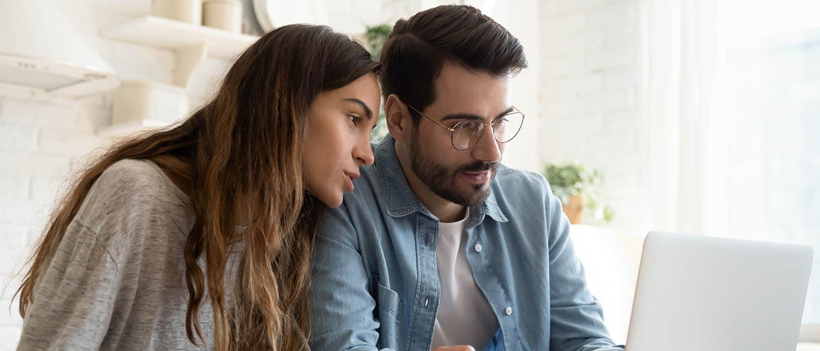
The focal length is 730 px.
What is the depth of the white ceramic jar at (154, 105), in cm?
226.2
